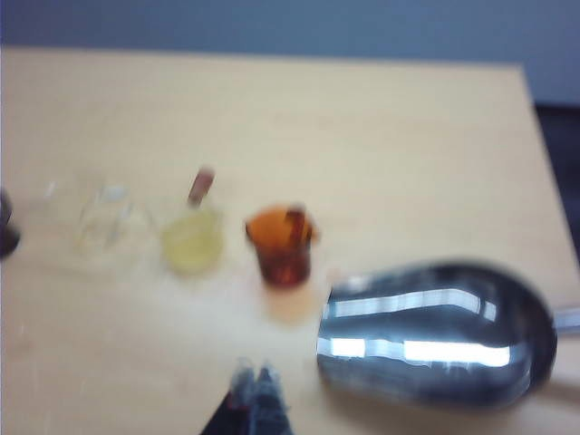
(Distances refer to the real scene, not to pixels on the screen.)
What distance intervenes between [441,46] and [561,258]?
1526 millimetres

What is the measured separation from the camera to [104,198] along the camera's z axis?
494 millimetres

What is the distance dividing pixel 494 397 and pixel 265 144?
392 millimetres

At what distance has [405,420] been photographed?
0.300 m

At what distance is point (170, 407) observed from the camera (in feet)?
1.040

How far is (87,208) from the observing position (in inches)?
18.96

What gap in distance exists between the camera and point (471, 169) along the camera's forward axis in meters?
0.488

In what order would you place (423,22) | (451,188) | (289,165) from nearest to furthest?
(451,188), (289,165), (423,22)

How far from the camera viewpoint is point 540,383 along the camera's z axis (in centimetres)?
26.5

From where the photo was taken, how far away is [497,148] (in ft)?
1.681

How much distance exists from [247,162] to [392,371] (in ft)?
1.032

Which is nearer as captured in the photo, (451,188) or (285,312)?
(285,312)

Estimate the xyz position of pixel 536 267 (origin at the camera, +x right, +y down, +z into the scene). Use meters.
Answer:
(0.224, 0.048, 0.385)

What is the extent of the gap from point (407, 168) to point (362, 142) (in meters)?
0.073

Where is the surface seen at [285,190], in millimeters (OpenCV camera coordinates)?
(-11, -30, 484)

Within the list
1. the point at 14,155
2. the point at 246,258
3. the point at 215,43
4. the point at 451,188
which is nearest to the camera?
the point at 246,258

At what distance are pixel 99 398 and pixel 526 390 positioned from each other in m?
0.309

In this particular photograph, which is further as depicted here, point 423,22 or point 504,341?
point 423,22

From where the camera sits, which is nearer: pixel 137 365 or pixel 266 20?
pixel 137 365

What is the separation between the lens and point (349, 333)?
1.096 ft

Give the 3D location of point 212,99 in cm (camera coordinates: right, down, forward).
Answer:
(-12.9, -18.2, 64.3)

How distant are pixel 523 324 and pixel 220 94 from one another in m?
0.525

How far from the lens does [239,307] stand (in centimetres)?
37.5
